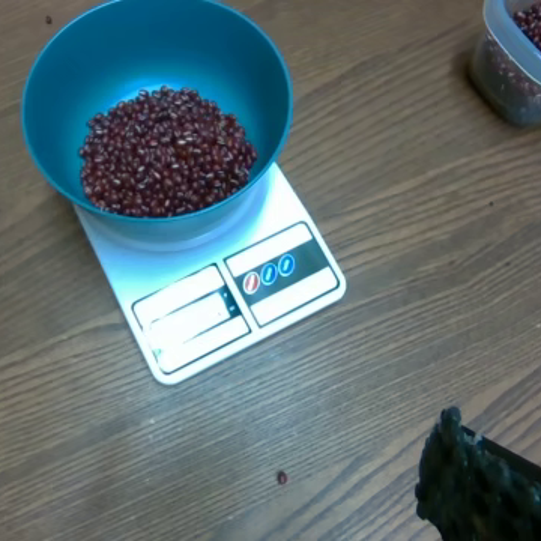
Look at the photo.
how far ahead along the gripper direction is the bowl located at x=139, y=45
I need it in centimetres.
31.8cm
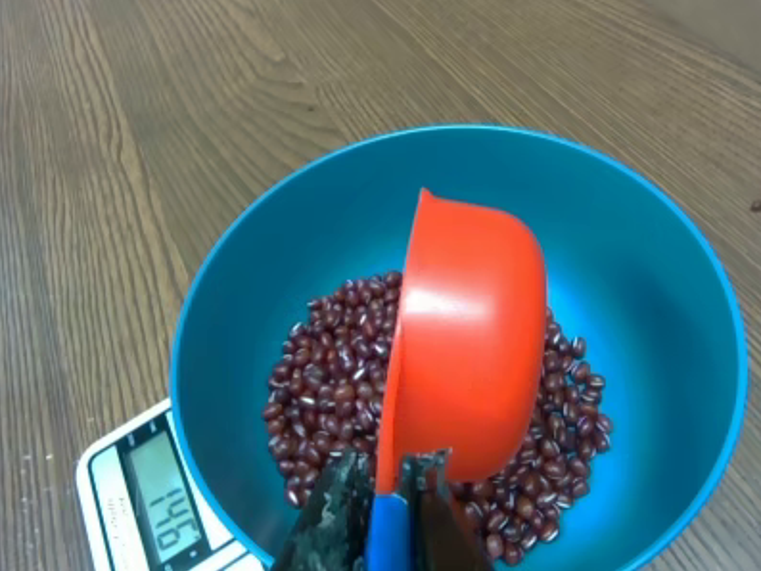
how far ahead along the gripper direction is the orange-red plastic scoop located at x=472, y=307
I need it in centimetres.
3.1cm
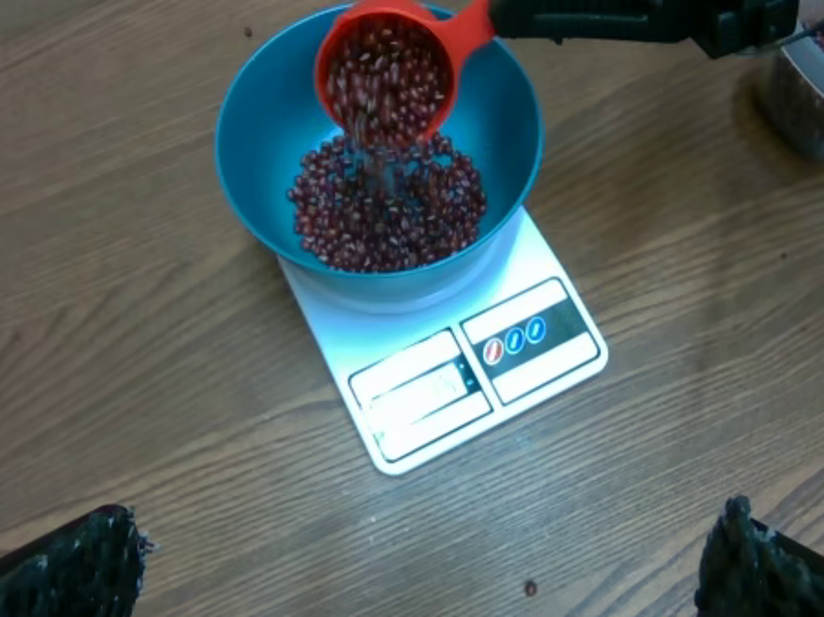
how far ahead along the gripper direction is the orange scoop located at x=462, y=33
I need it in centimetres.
21.2cm
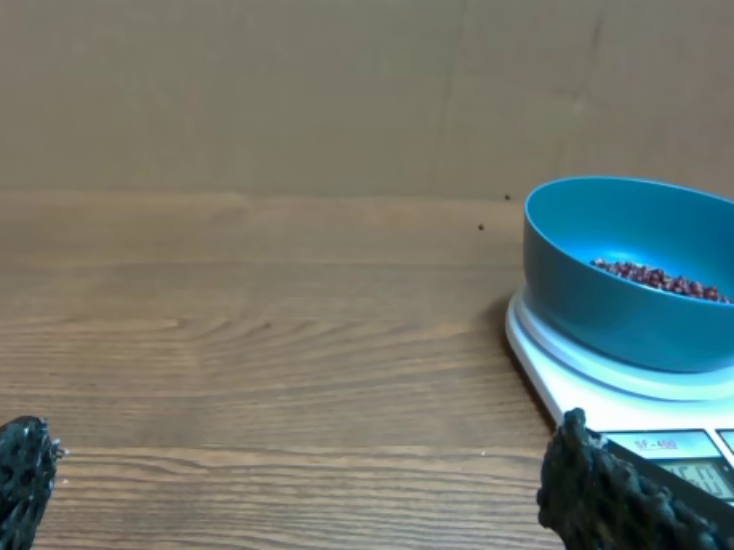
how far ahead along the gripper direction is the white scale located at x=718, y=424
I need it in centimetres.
15.3cm
